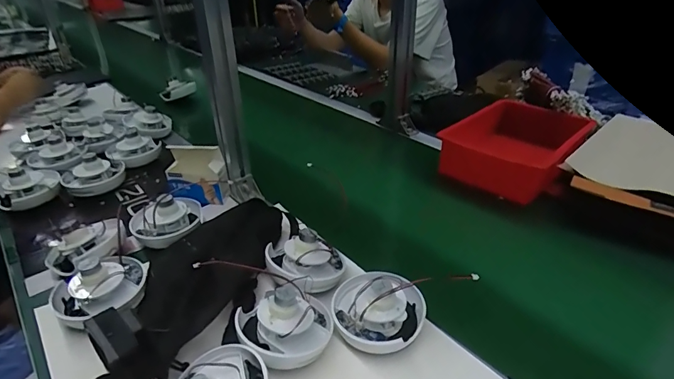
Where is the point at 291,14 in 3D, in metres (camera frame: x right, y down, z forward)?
(-0.129, -0.498, 1.166)

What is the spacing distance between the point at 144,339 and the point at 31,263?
1.102ft

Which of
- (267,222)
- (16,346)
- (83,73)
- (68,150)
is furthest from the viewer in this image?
(83,73)

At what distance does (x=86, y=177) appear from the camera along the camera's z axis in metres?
0.740

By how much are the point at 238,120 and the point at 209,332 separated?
32.7 cm

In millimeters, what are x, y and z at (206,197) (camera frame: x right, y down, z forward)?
(-230, 14, 725)

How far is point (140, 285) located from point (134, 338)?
0.125 meters

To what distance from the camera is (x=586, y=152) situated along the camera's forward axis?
0.715 metres

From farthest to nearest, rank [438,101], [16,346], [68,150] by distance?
[438,101] > [68,150] > [16,346]

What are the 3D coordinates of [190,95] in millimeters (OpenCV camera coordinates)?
(-400, -258, 1118)

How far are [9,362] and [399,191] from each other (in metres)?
0.875

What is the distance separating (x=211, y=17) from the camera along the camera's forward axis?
0.516 meters

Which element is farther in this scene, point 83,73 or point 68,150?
point 83,73

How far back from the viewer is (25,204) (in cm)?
69.2

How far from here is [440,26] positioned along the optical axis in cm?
129.4

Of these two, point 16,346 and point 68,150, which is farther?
point 68,150

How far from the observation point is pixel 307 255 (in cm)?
52.1

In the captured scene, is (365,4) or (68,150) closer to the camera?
(68,150)

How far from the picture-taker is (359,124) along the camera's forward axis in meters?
1.177

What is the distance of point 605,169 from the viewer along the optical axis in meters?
0.691

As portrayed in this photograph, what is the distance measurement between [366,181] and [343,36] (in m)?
0.414

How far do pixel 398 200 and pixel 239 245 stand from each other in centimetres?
65.7

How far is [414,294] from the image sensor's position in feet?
1.614
